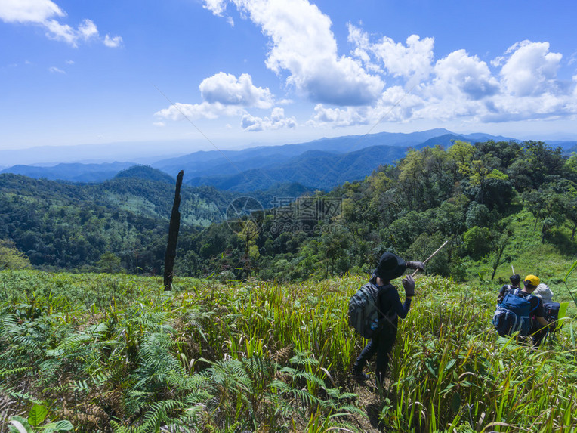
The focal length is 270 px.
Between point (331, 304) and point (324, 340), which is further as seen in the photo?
point (331, 304)

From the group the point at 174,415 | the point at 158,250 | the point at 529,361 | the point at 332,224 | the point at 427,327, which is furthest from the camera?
the point at 158,250

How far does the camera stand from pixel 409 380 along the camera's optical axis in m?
2.75

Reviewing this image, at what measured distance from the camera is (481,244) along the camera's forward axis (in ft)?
136

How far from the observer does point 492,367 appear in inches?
105

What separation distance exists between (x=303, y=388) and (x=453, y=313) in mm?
2698

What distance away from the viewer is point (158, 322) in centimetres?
318

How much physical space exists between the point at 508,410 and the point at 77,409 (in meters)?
3.61

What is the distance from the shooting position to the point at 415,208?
56607 mm

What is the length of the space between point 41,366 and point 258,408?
1.87 meters

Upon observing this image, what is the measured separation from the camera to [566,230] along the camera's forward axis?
129ft

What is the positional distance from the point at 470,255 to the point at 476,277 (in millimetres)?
7898

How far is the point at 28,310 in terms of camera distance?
10.2 ft

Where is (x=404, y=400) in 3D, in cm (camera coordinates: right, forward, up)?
(119, 283, -190)

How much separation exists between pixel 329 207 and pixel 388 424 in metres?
67.2

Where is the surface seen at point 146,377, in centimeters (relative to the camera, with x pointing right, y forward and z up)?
(-123, 236, -140)

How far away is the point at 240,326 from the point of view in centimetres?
362

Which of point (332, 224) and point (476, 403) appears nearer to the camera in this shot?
point (476, 403)

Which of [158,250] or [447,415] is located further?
[158,250]

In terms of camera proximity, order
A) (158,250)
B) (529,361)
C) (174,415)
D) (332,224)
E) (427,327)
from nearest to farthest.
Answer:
1. (174,415)
2. (529,361)
3. (427,327)
4. (332,224)
5. (158,250)

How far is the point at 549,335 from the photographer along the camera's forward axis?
3.92 metres

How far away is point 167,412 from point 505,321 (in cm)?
505

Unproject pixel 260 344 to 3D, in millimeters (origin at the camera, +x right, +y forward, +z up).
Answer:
(-294, 2889, -1363)
